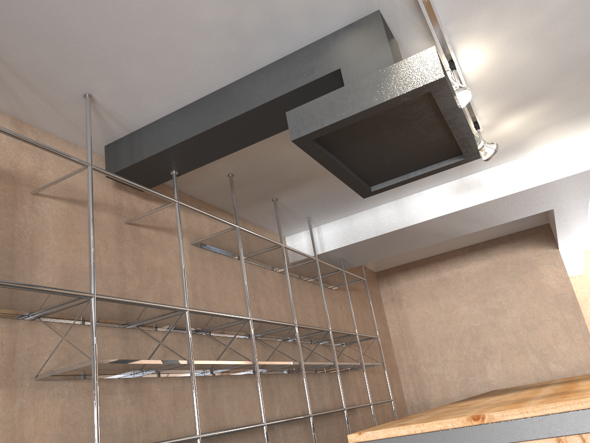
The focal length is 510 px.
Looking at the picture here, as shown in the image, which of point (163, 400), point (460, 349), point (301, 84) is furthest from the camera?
point (460, 349)

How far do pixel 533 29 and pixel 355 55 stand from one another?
944 mm

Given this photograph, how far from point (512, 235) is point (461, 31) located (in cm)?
428

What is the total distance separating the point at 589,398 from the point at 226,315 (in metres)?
1.83

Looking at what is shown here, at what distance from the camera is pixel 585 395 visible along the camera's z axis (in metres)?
1.34

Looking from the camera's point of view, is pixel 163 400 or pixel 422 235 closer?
pixel 163 400

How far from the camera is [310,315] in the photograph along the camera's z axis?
4.54m

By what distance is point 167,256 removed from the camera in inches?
120

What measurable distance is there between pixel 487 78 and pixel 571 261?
4.75 meters

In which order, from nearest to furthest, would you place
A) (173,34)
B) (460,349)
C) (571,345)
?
(173,34)
(571,345)
(460,349)

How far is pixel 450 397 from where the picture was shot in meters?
5.94

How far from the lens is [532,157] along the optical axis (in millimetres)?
3757

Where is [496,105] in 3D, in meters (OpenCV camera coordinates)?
(1.19, -0.67, 3.01)

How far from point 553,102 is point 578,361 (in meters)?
3.54

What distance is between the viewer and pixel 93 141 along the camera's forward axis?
2657 millimetres

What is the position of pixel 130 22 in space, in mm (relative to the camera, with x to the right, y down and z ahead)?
(-627, -754, 1947)

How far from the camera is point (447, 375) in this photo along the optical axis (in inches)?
237

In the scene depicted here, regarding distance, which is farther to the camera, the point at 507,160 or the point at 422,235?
the point at 422,235

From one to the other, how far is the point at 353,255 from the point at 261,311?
3.82 feet

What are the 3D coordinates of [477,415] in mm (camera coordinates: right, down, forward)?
(484, 514, 1352)

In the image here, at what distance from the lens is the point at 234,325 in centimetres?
299

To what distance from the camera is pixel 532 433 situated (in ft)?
4.21

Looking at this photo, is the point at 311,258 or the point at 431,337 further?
the point at 431,337
